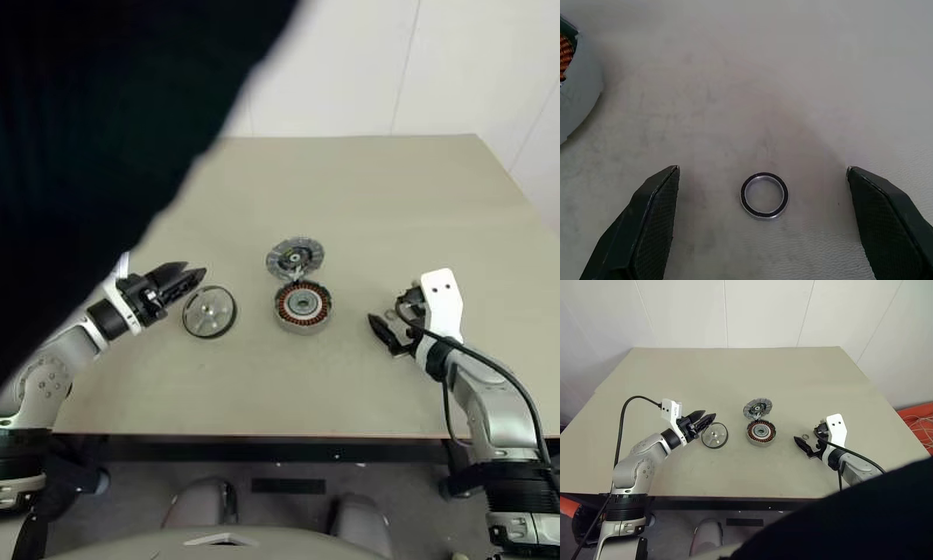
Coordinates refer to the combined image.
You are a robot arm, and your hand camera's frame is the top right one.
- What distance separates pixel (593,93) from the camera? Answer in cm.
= 12.8
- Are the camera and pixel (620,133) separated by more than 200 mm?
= no
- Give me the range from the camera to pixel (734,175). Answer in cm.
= 11.5
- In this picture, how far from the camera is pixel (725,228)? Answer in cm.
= 10.2
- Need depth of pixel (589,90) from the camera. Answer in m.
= 0.125
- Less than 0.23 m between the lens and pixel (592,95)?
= yes
